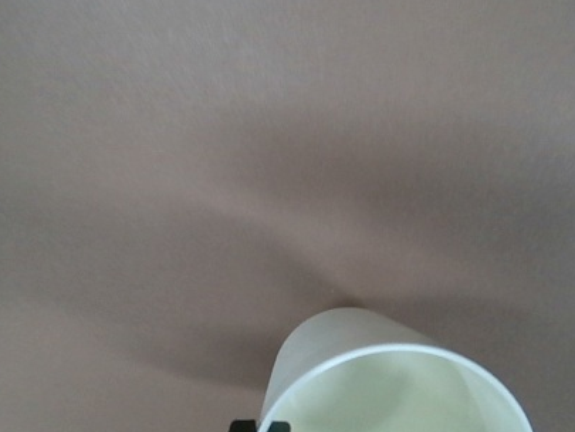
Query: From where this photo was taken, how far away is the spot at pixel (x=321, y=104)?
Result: 21.7 centimetres
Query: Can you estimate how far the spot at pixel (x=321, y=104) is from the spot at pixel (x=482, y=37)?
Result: 6.4 centimetres
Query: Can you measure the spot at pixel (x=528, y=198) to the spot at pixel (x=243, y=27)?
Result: 13.0 centimetres
